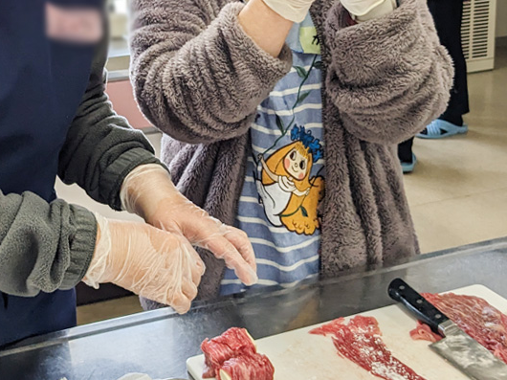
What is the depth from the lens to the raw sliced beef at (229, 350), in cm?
93.7
